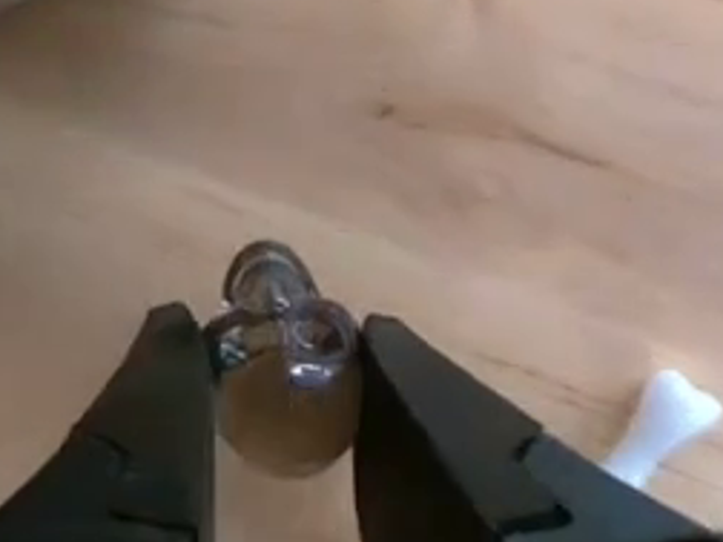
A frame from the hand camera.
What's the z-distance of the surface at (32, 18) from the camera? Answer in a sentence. I'd estimate 11.2 cm.
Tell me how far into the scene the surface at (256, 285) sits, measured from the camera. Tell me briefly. Maybe 11.2 cm.
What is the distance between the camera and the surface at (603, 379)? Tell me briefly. Around 13.0 cm.
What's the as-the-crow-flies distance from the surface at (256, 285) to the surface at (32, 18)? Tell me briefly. Straight line: 4.4 cm.
